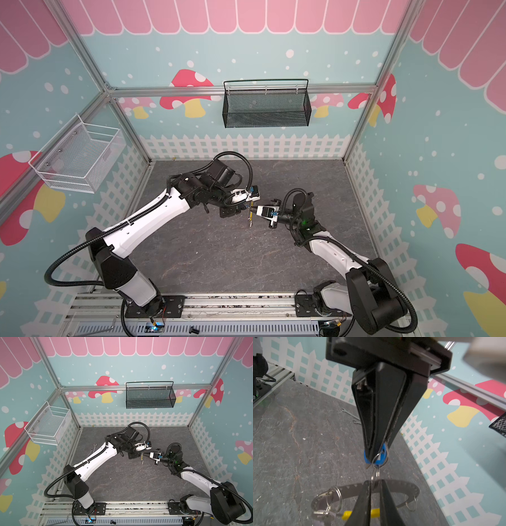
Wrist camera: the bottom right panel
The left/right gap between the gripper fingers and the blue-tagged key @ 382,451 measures 0.3in right.
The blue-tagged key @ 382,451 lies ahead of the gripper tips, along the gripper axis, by 0.6in.
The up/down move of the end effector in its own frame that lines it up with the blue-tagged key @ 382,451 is 1.0in up.
